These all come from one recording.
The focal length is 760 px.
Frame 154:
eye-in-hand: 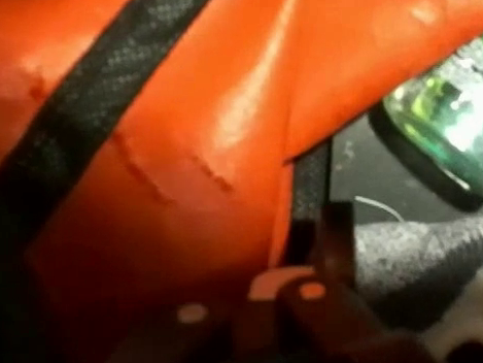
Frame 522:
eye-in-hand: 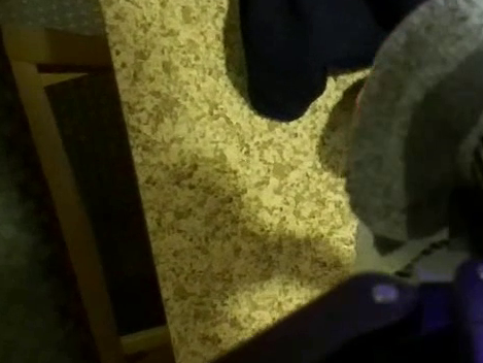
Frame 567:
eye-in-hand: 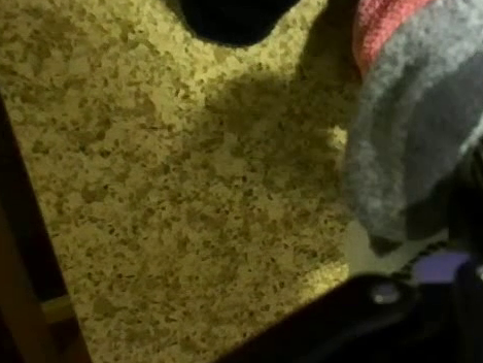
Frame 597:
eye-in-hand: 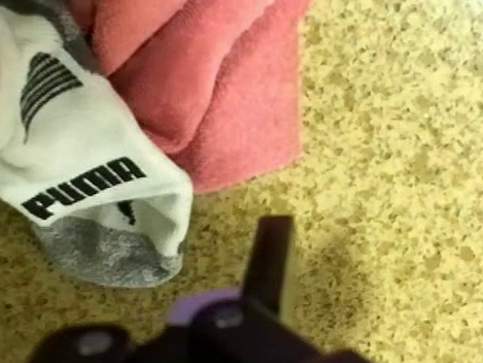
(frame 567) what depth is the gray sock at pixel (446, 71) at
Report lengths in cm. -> 15
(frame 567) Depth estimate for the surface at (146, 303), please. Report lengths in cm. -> 35
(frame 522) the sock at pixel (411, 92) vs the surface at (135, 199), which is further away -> surface at (135, 199)
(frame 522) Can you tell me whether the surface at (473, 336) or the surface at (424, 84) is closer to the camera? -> surface at (473, 336)
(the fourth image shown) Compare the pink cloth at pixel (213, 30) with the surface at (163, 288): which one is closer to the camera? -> pink cloth at pixel (213, 30)
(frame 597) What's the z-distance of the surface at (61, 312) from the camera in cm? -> 42
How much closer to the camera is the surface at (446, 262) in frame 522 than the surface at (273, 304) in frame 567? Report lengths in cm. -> 19
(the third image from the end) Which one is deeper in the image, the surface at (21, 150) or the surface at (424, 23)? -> surface at (21, 150)
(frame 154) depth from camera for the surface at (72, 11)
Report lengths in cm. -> 14
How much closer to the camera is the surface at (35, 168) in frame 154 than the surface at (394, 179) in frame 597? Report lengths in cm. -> 24
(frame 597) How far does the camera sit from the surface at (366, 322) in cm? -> 40
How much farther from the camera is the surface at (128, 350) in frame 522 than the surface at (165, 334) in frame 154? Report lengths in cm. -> 114
